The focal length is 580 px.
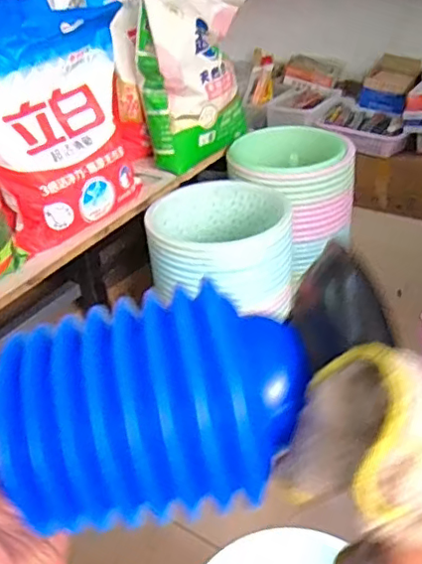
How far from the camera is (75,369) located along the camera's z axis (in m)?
0.277

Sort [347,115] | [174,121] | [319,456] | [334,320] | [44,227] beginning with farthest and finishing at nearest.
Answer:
[347,115] > [174,121] > [44,227] > [334,320] > [319,456]

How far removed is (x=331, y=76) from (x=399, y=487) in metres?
2.079

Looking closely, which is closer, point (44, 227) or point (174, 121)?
point (44, 227)

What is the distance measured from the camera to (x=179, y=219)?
114.9 cm

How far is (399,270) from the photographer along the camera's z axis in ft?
5.279

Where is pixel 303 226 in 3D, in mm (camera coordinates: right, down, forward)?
(186, -111, 1167)

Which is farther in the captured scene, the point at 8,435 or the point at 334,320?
the point at 334,320

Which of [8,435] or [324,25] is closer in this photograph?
[8,435]

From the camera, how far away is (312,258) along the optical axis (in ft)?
3.898

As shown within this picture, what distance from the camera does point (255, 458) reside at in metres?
0.273

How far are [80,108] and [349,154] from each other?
54.1 centimetres

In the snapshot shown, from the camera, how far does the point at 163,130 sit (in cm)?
112.6

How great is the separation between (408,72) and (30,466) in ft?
6.557

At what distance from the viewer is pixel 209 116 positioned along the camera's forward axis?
3.734 ft

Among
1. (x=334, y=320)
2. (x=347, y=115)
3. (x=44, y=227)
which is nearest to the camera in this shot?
(x=334, y=320)

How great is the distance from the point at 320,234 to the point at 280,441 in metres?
0.958

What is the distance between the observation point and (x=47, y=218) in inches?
36.84

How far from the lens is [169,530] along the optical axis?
41.28 inches

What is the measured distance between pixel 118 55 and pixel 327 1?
1258 millimetres

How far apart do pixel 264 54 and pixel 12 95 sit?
152.1cm

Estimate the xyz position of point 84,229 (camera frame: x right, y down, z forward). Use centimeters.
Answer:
(-21.4, -8.8, 98.6)

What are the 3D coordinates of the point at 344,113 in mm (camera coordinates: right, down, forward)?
(440, -556, 1918)
